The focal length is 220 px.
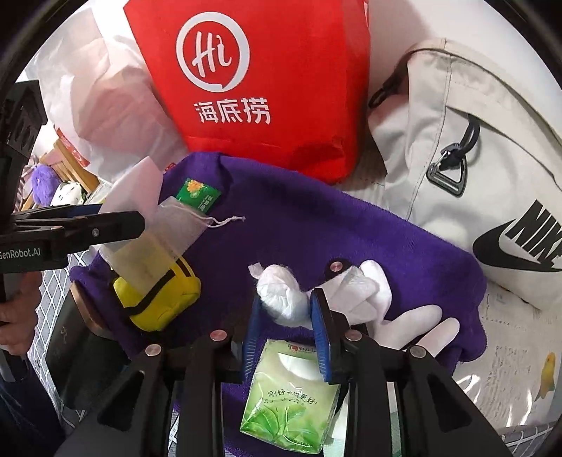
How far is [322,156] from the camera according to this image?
18.7cm

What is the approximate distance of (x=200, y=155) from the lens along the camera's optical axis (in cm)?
23.7

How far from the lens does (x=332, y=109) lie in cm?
14.3

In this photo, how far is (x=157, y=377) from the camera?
0.169 feet

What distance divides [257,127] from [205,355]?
0.190 m

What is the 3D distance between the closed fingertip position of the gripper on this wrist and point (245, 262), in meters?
0.073

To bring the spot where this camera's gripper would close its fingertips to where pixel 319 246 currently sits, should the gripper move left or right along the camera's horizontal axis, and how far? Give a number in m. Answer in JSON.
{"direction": "right", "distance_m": 0.029}

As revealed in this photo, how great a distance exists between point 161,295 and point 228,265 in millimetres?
67

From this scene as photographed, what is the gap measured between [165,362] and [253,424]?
0.087 metres

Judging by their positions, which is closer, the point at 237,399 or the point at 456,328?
the point at 456,328

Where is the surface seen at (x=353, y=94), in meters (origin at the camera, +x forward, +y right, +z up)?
(0.142, 0.056, 0.119)

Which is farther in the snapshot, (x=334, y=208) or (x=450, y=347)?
(x=334, y=208)

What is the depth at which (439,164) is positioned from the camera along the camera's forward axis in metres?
0.126

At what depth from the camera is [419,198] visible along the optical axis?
14.6 cm

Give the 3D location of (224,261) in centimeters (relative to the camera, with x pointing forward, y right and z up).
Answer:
(19.2, -5.6, -2.0)

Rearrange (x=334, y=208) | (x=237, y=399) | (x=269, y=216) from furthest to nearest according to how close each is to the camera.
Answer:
(x=269, y=216) > (x=334, y=208) > (x=237, y=399)

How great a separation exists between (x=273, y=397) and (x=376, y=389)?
3.49 inches

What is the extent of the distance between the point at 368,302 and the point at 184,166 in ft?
0.816

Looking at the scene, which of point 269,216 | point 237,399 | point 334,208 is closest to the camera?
point 237,399

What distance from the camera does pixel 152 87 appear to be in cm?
23.0

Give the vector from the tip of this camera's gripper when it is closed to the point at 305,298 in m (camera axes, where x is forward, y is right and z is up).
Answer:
(-0.012, 0.010, 0.004)

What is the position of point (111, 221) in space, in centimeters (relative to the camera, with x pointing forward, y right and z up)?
(10.2, -10.9, 1.1)

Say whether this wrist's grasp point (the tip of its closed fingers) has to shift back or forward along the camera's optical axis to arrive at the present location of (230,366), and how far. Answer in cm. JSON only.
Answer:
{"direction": "back", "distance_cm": 6.4}

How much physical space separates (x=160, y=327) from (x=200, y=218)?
11.2 cm

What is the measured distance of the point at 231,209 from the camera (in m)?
0.224

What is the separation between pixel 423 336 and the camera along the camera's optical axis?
0.113 metres

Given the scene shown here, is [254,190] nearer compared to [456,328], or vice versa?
[456,328]
